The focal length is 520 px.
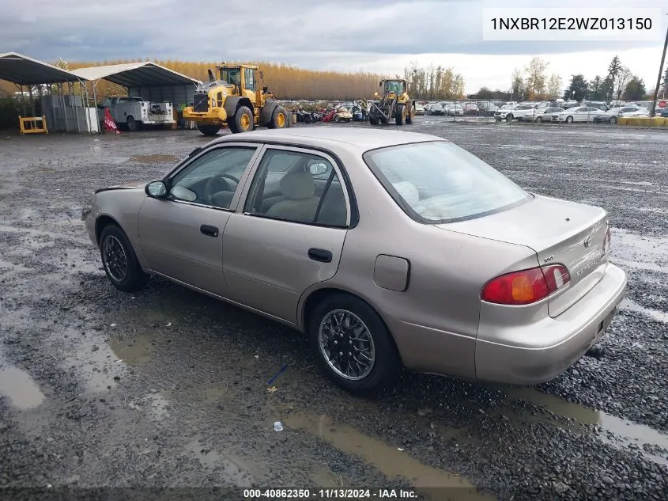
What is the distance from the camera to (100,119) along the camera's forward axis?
104ft

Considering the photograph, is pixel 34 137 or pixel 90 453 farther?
pixel 34 137

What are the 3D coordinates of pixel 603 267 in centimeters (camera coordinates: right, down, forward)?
(176, 11, 341)

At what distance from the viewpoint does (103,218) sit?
4926mm

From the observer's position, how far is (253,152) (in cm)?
388

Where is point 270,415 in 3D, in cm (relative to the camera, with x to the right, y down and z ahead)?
(-38, 98, 312)

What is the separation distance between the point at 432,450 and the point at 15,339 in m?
3.34

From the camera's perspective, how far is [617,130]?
30.3 meters

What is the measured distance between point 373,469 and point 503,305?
3.51ft

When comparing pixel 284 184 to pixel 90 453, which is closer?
pixel 90 453

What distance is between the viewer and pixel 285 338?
161 inches

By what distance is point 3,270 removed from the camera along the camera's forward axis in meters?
5.72

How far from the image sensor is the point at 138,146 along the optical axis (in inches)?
820

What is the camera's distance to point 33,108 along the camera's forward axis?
3070 cm

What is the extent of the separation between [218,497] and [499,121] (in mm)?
43013

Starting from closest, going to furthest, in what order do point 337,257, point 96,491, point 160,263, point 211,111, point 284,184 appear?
point 96,491, point 337,257, point 284,184, point 160,263, point 211,111

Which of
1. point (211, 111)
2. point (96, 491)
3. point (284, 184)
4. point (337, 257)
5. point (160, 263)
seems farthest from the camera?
point (211, 111)

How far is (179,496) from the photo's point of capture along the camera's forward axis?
8.21 feet

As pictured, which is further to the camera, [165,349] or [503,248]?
[165,349]

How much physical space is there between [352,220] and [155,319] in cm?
220

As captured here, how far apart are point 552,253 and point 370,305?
1.02 metres

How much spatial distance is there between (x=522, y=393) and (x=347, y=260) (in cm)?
144

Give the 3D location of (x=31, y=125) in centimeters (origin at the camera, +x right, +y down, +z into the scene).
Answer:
(-1733, -715, 2989)
